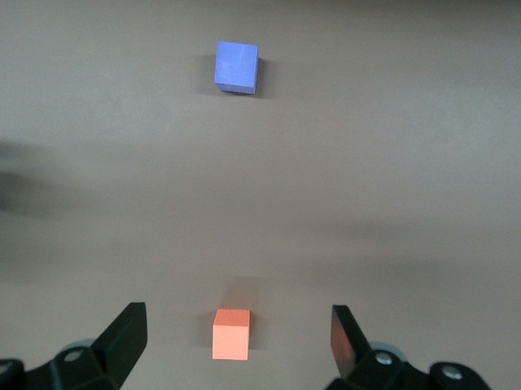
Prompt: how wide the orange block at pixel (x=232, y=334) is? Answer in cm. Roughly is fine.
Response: 6 cm

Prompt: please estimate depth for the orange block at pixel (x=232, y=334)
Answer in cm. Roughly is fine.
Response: 53 cm

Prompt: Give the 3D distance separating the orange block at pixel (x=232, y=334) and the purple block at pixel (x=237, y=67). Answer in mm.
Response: 431 mm

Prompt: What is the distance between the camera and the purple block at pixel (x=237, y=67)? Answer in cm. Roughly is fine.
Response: 46 cm

